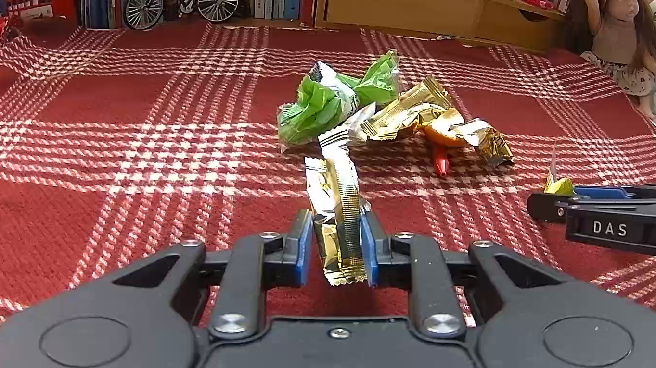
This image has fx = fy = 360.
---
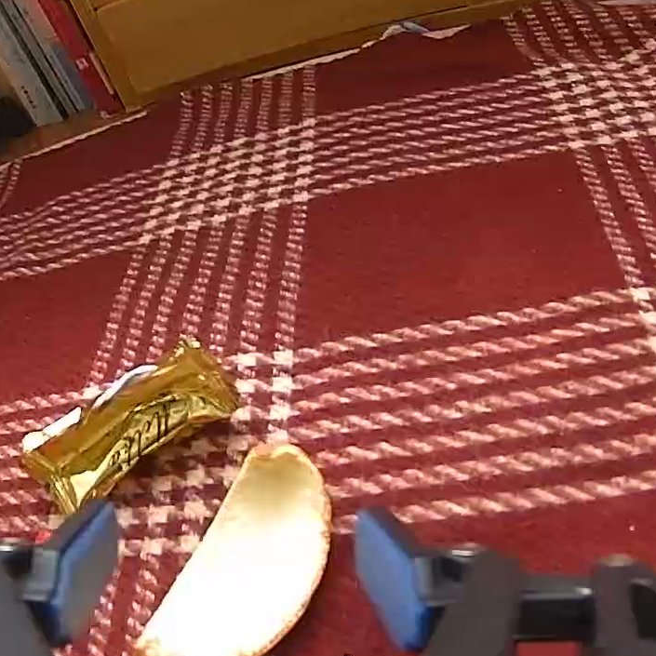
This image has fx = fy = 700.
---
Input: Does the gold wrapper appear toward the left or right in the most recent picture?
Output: Left.
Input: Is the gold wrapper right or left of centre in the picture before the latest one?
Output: Right.
